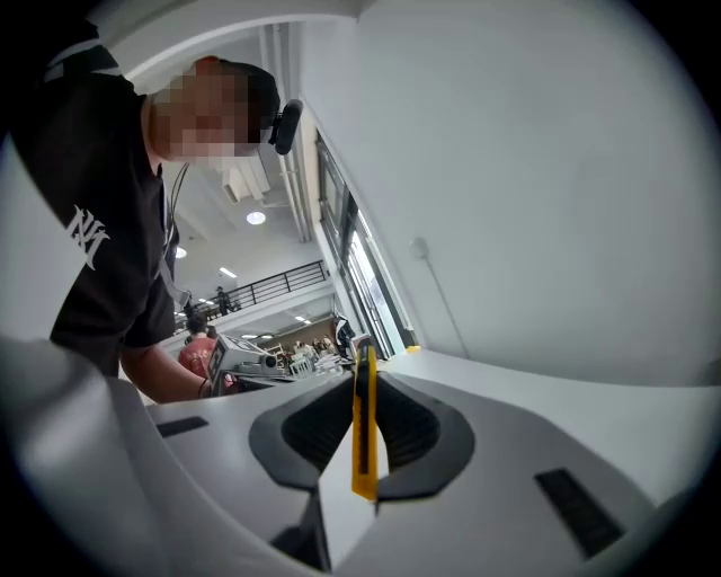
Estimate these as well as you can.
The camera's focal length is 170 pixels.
The z-distance from the camera to point (316, 337) is 258.0 inches.
Between point (352, 221) and point (383, 183), the one that comes first in depth is point (383, 183).
Of point (279, 289) and point (514, 303), the camera is closer to point (514, 303).
